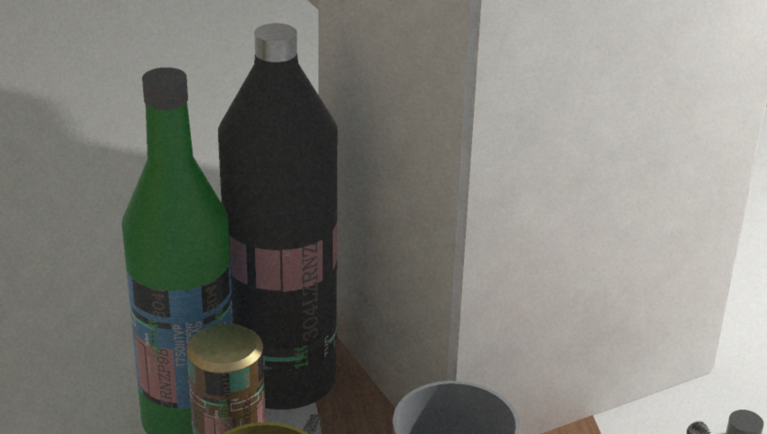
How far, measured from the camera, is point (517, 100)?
0.877 m

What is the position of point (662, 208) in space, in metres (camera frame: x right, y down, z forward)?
(0.207, -0.006, 0.999)

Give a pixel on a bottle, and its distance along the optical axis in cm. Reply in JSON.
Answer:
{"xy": [172, 256], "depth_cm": 94.5}

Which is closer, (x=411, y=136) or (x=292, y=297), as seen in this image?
(x=411, y=136)

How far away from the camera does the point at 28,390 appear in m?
1.096

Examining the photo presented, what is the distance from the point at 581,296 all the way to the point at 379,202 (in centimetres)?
16.6

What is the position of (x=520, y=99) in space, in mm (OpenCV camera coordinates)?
(89, -76, 877)

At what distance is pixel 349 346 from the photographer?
3.751ft

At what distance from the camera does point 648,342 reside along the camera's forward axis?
1072 mm

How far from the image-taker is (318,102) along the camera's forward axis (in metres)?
0.975

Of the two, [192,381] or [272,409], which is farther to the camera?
[272,409]

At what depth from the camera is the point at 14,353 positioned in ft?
3.722

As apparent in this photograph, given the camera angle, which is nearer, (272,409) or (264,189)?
(264,189)

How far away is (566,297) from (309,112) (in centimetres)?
23.4

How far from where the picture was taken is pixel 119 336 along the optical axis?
1.157 meters

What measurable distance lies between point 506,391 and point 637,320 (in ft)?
0.399

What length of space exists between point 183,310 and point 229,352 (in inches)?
2.44

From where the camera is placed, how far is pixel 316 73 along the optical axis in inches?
62.26
